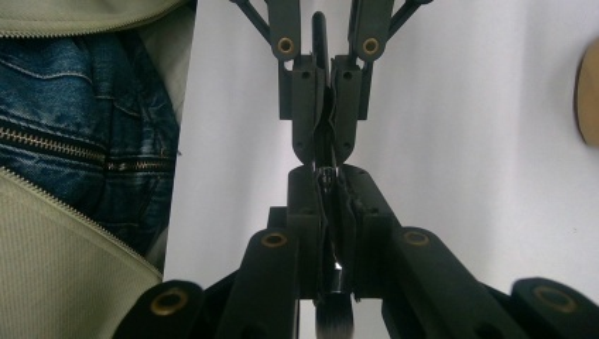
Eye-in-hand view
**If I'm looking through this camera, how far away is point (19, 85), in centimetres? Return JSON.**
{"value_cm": 18.4}

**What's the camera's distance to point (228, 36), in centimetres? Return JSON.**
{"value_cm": 20.5}

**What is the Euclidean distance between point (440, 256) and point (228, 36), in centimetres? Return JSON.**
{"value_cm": 19.3}

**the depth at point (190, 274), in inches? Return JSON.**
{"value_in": 8.0}

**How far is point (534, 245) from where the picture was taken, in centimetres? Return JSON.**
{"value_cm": 19.7}

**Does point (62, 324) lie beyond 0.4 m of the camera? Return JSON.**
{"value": false}

